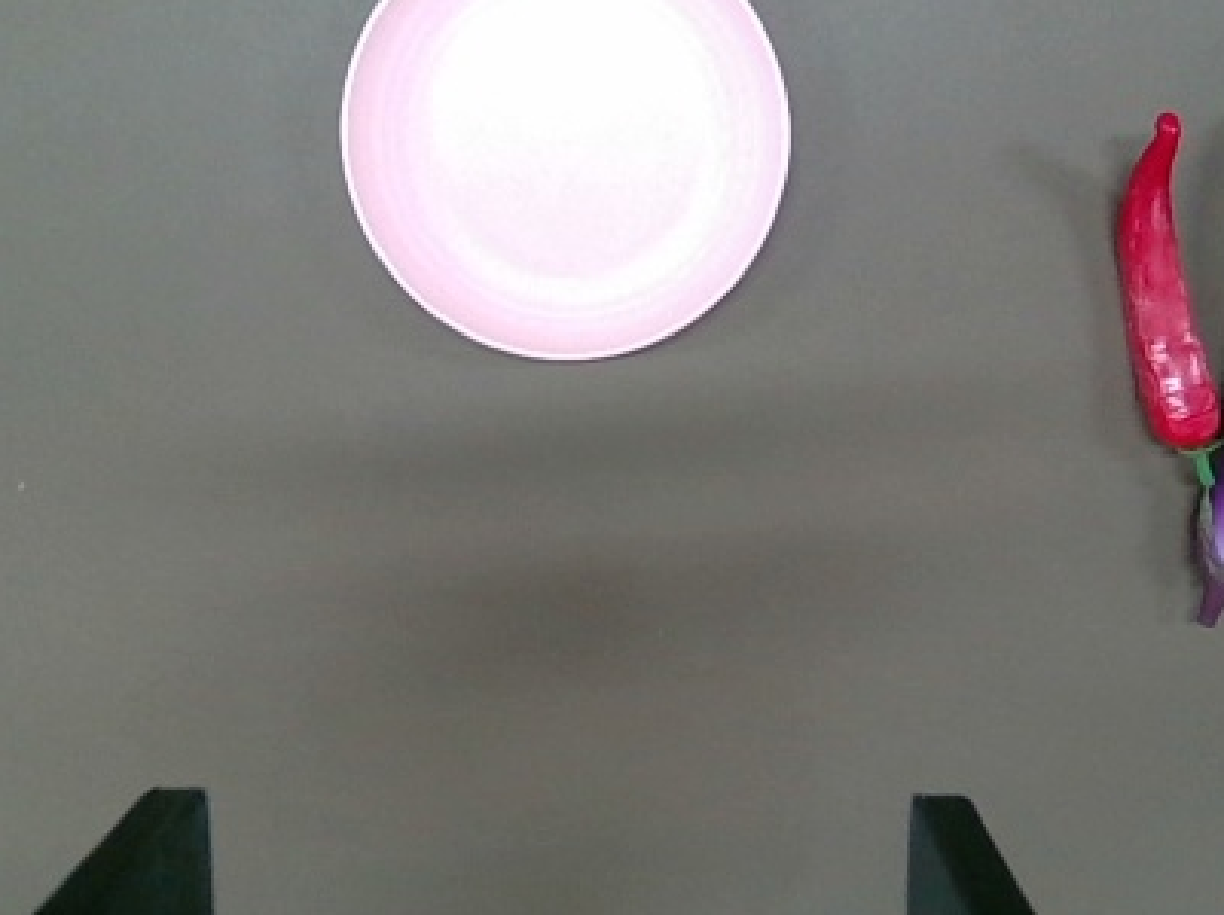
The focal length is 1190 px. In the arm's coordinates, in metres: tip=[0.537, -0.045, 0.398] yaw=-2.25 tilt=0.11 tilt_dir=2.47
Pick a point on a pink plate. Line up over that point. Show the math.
Pink plate: at (566, 132)
Going straight down, the gripper lands at: (614, 341)
Offset right in the image ~ -0.020 m
Offset up in the image ~ 0.093 m
Image right, in the arm's axes = (cos(yaw), sin(yaw)) = (cos(-2.25), sin(-2.25)) = (-0.628, -0.778)
Image up, in the arm's axes = (-sin(yaw), cos(yaw)) = (0.778, -0.628)
Move = offset right * image right + offset up * image up = -0.020 * (-0.628, -0.778) + 0.093 * (0.778, -0.628) = (0.085, -0.043) m
New position = tip + move = (0.537, -0.045) + (0.085, -0.043) = (0.622, -0.088) m
Length of the move = sqrt(0.085**2 + (-0.043)**2) = 0.095 m
Already lined up (within 0.02 m)? 0.095 >= 0.02, so no
